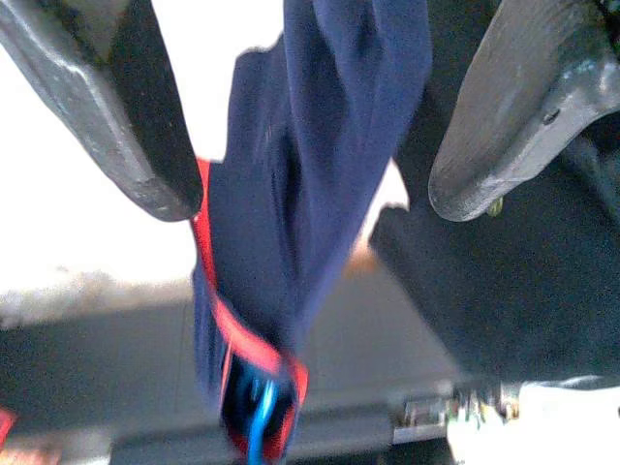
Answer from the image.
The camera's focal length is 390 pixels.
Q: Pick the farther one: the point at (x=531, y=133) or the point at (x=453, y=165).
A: the point at (x=453, y=165)
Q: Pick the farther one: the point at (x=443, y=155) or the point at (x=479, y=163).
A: the point at (x=443, y=155)
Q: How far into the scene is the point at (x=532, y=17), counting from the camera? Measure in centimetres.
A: 6 cm
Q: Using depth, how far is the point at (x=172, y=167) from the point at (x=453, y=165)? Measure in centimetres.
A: 6 cm
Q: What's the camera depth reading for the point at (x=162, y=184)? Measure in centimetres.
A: 8 cm
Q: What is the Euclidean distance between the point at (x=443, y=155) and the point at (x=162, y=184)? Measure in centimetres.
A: 7 cm
